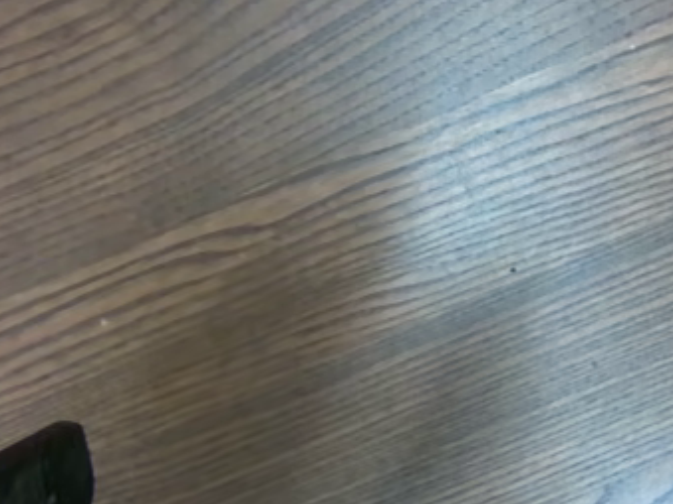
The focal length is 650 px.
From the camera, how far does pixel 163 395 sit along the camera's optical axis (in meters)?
0.264

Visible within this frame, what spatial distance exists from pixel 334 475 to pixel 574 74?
184 mm

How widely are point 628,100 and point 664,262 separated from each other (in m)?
0.066

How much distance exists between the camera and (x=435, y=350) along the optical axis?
252 millimetres

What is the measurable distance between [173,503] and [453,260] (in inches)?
5.76

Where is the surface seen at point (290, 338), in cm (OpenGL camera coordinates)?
(-1.7, -3.4, -25.8)

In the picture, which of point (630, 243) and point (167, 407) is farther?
point (167, 407)

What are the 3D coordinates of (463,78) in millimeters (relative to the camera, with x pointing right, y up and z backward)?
(49, 67, -244)

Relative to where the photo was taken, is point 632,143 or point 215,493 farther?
point 215,493

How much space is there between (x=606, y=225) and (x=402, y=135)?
88 mm

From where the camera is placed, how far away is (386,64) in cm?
24.7

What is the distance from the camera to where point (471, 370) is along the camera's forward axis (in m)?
0.252

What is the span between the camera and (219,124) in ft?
0.835

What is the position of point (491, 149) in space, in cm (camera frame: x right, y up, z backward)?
(6.0, 4.0, -24.5)

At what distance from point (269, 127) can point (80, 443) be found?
0.563 ft

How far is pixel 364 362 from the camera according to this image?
25.5 cm

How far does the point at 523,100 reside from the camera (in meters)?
0.242

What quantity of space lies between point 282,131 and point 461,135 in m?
0.069

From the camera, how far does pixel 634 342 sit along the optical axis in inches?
9.63

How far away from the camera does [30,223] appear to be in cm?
26.4

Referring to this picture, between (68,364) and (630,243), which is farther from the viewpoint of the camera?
(68,364)
